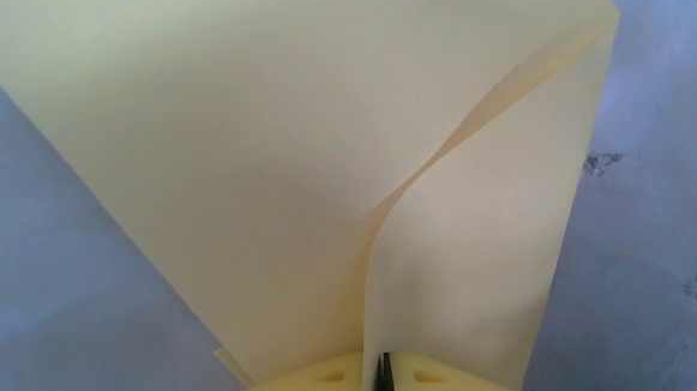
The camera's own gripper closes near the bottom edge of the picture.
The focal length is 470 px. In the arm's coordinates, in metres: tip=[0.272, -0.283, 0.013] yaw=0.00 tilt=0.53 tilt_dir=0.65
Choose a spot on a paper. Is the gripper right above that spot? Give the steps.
Paper: at (244, 74)
Spot straight below the gripper: (378, 373)
Error right in the picture: about -0.025 m
Error up in the picture: about 0.057 m
Picture right, in the arm's axes = (cos(yaw), sin(yaw)) = (cos(0.00), sin(0.00)) = (1.000, 0.000)
Picture up, in the arm's axes = (-sin(yaw), cos(yaw)) = (0.000, 1.000)
Move = error right * picture right + error up * picture up = -0.025 * (1.000, 0.000) + 0.057 * (0.000, 1.000) = (-0.025, 0.057) m
Target = tip + move = (0.272, -0.283) + (-0.025, 0.057) = (0.247, -0.226) m
Distance to move = sqrt((-0.025)^2 + 0.057^2) = 0.062 m
Lined up (within 0.02 m)? 0.062 >= 0.02, so no
